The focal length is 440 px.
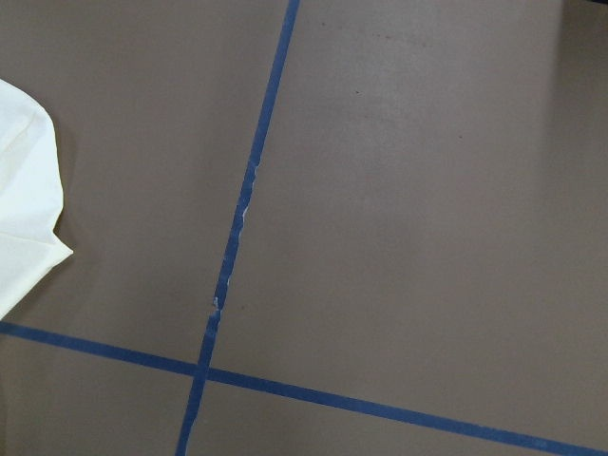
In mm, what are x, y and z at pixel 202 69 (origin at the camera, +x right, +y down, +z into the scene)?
(-92, -141, 396)

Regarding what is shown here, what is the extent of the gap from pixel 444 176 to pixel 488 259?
0.080 metres

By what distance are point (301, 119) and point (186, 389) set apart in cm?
24.7

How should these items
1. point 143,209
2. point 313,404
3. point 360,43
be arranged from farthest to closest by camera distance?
point 360,43
point 143,209
point 313,404

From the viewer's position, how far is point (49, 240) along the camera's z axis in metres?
0.354

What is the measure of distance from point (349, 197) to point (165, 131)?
0.171m

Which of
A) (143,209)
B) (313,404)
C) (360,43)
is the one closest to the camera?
(313,404)

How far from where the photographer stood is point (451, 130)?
15.29 inches

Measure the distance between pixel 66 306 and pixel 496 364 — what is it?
0.356 metres

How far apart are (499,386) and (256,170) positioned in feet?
0.881

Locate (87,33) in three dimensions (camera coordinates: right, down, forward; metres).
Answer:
(-0.199, -0.177, 0.401)

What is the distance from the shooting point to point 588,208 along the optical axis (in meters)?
0.379

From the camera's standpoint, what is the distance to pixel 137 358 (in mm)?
356

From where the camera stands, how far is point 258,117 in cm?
38.9

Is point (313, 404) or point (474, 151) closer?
point (313, 404)

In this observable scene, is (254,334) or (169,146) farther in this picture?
(169,146)

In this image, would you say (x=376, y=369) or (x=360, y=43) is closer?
(x=376, y=369)

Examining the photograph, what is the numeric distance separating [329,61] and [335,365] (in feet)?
0.872

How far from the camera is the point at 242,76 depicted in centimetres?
39.5

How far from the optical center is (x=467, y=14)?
406 mm

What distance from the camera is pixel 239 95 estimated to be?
0.392 meters

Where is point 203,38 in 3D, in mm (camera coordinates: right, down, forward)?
(-93, -172, 401)

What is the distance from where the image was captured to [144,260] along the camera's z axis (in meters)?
0.369
